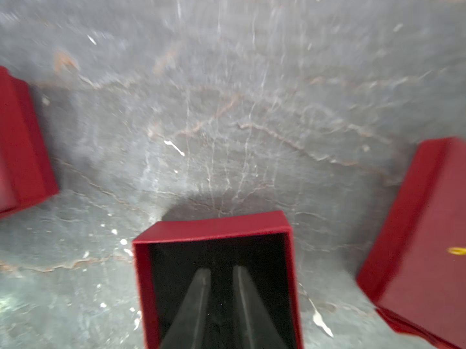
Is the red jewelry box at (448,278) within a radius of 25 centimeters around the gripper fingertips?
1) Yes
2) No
1
